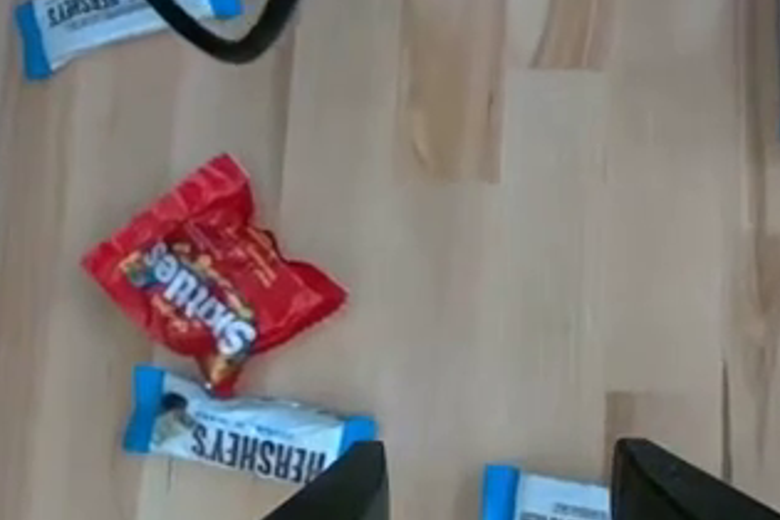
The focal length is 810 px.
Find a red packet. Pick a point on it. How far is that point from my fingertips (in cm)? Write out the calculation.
Where the fingertips would meet: at (522, 484), depth: about 10.9 cm
Red packet: at (191, 268), depth: about 30.6 cm
Forward = object depth - fingertip depth = 30.6 - 10.9 = 19.7 cm
Right of the fingertips: about -10.6 cm
Down from the fingertips: about -4.8 cm
Straight-line distance = sqrt(forward^2 + right^2 + down^2) = sqrt(19.7^2 + (-10.6)^2 + (-4.8)^2) = 22.9 cm
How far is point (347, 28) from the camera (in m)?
0.332
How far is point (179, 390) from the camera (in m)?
0.301
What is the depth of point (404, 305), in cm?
31.5
